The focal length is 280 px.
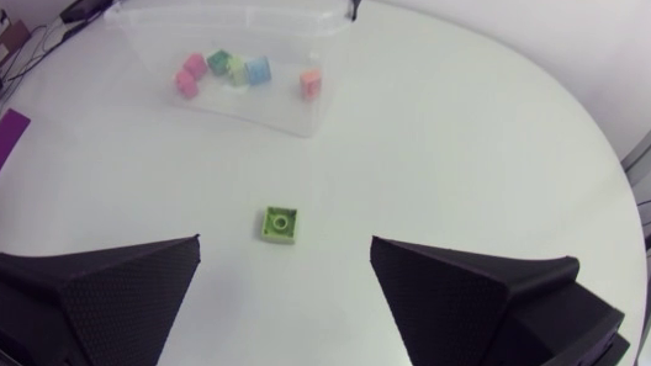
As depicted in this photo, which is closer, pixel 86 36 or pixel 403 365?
pixel 403 365

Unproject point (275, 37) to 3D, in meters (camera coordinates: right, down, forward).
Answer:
(-0.037, -0.116, 0.200)

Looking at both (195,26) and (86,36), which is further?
(86,36)

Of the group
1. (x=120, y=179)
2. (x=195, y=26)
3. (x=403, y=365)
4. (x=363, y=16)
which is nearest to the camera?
(x=195, y=26)

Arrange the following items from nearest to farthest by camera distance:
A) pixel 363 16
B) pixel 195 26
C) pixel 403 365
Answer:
1. pixel 195 26
2. pixel 403 365
3. pixel 363 16

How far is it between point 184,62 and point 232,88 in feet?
0.216

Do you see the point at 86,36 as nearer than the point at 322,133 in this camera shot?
No

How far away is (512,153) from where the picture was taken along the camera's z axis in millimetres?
348

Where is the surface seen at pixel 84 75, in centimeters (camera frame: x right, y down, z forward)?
(-52.9, -23.9, 41.7)

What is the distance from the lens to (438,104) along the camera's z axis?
38.2 centimetres

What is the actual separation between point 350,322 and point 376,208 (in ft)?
0.401

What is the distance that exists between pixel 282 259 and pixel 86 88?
1.754 ft

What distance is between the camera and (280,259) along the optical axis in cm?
27.0

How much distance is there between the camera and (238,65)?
0.830ft

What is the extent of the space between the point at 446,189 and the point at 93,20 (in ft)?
3.560

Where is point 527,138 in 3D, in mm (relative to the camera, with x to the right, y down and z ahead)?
(330, -66, 365)

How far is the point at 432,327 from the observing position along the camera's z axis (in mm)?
75

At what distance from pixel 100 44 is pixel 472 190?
849 mm

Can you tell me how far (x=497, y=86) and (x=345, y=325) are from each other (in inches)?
17.96

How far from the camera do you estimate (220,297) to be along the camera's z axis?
0.247m

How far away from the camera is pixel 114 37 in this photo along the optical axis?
488 millimetres

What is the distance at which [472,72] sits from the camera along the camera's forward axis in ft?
1.408

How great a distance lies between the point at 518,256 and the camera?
27.7 cm
